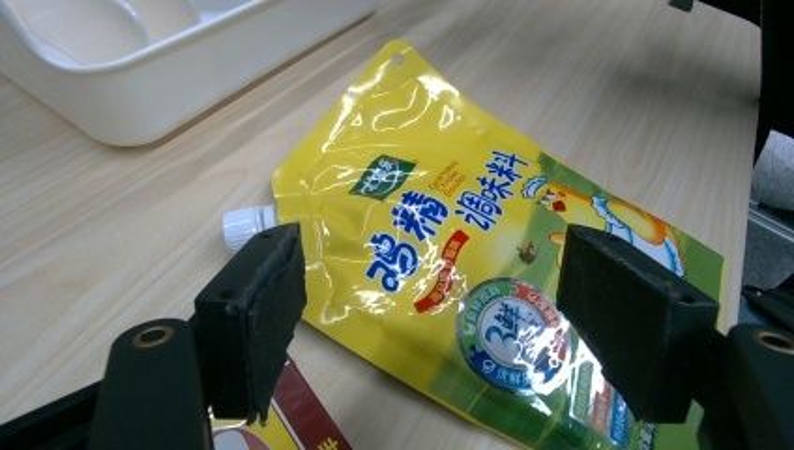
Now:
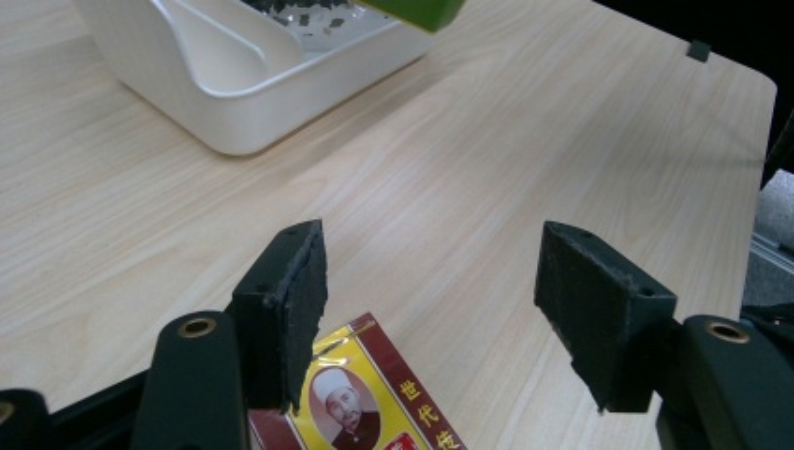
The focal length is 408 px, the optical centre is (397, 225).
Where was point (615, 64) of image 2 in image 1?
[591, 17]
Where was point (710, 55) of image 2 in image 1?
[694, 4]
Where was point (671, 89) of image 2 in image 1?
[653, 42]
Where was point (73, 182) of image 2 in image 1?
out of view
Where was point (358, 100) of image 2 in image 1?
[290, 70]
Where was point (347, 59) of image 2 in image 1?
[263, 18]
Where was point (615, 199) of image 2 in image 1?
[594, 173]
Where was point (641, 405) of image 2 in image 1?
on the gripper
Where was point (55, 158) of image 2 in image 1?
out of view
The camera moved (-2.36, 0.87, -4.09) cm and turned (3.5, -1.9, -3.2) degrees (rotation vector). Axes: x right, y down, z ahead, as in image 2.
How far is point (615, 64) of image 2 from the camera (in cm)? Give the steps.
Same point in image 1: (591, 17)
Lens distortion: small
Corrected for the turn = (591, 17) rotated by (-3.5, 1.9, 3.2) degrees = (613, 56)
Parallax in y = 56 - 64 = -8 px, too small to triangulate
Estimated depth ~ 39.7 cm
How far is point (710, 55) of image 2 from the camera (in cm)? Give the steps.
Same point in image 1: (694, 4)
Lens distortion: small
Corrected for the turn = (694, 4) rotated by (-3.5, 1.9, 3.2) degrees = (717, 47)
Parallax in y = 47 - 55 = -8 px, too small to triangulate
Estimated depth ~ 44.5 cm
